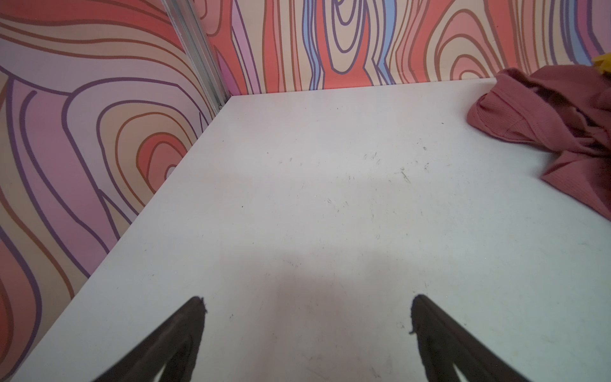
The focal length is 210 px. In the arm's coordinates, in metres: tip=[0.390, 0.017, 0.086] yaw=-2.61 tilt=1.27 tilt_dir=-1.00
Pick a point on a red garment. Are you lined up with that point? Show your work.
Red garment: pixel (548, 109)
Going straight down, the gripper lands at: (319, 351)
Gap right in the image ≈ 0.233 m
Gap up in the image ≈ 0.160 m
Image right, in the arm's axes = (cos(yaw), sin(yaw)) = (cos(-2.61), sin(-2.61)) = (-0.862, -0.507)
Image up, in the arm's axes = (-sin(yaw), cos(yaw)) = (0.507, -0.862)
Move = gap right × image right + gap up × image up = 0.233 × (-0.862, -0.507) + 0.160 × (0.507, -0.862) = (-0.120, -0.256) m
Goal = tip + move = (0.390, 0.017) + (-0.120, -0.256) = (0.270, -0.239) m
Distance to move = √((-0.120)² + (-0.256)²) = 0.283 m
Lined up (within 0.02 m)? 0.283 ≥ 0.02, so no
